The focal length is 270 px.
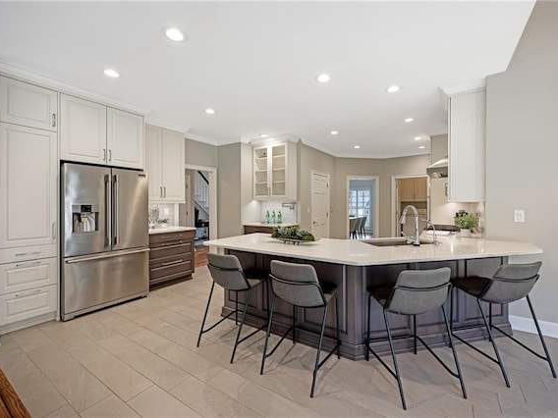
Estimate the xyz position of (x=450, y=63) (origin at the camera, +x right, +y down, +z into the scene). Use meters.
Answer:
(1.65, -1.40, 2.55)

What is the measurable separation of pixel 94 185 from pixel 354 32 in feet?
10.4

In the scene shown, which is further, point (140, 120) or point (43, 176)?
point (140, 120)

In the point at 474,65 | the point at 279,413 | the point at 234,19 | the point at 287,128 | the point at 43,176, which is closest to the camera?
the point at 279,413

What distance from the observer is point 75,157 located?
3259 mm

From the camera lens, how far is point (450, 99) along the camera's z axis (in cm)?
305

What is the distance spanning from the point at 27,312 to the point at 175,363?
1.87 metres

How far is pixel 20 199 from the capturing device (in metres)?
2.87

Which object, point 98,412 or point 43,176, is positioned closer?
point 98,412

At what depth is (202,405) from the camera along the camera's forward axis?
69.8 inches

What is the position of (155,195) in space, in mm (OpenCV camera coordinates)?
(-1979, -213, 4545)

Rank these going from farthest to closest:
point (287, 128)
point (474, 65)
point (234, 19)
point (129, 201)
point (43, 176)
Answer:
1. point (287, 128)
2. point (129, 201)
3. point (43, 176)
4. point (474, 65)
5. point (234, 19)

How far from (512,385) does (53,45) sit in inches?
177

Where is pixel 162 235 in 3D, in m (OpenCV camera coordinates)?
(-1.77, 0.40, 4.30)

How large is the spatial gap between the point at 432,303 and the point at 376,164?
6.11 metres

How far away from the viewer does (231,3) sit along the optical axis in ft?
6.23

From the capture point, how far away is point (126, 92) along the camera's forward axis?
11.2 feet

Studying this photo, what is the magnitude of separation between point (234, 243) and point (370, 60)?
2206 mm

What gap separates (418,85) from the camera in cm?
308

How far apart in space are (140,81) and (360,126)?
3353 mm

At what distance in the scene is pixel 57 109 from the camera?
313 centimetres

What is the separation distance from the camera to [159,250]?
424 cm

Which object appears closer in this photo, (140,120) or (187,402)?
(187,402)
